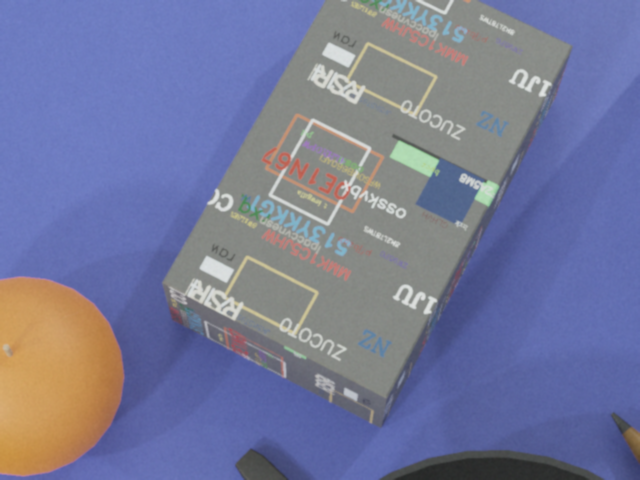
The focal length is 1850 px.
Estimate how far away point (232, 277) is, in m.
0.752
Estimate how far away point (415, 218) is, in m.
0.760
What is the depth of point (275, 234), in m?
0.758
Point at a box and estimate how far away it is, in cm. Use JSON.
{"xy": [365, 192], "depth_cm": 76.3}
